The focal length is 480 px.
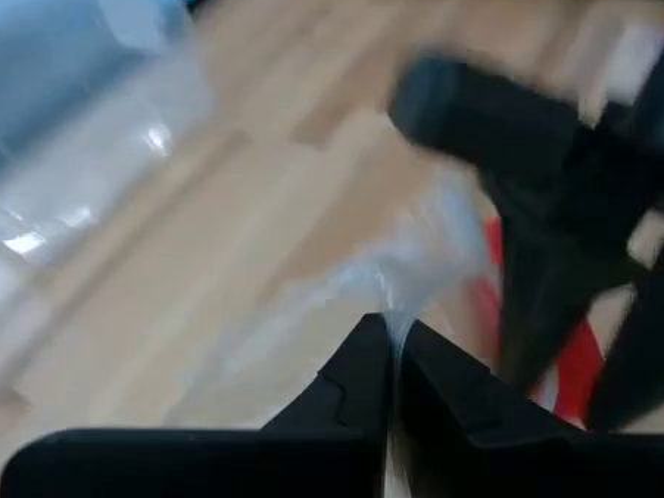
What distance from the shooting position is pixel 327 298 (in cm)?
28.6

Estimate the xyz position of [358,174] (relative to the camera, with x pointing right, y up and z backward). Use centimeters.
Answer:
(1.9, 5.4, -34.8)

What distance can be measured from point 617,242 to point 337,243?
201 millimetres

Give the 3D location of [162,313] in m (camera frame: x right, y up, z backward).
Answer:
(-0.107, -0.041, -0.300)

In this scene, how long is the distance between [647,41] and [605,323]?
0.274 m

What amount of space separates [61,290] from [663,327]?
34.3 cm

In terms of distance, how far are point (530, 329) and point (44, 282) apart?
326 mm

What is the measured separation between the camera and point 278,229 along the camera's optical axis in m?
0.328

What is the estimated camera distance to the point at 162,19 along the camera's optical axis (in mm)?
352

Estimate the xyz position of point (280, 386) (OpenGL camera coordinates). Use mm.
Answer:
(-28, -74, -255)

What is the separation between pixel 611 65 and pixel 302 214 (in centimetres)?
27.3

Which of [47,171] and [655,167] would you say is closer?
[655,167]

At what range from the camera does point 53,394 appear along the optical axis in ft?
0.905

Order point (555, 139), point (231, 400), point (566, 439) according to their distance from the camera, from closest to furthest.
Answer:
1. point (566, 439)
2. point (555, 139)
3. point (231, 400)

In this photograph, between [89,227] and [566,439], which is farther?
[89,227]

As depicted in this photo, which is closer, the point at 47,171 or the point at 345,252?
the point at 345,252

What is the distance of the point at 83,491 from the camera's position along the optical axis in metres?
0.036

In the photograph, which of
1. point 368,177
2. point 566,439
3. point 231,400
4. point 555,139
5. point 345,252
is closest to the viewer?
point 566,439

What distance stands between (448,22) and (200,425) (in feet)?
1.358

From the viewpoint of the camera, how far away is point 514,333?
15.5 cm

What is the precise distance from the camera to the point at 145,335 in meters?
0.292

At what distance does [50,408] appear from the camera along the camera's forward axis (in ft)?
0.886

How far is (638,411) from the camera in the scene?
6.22 inches
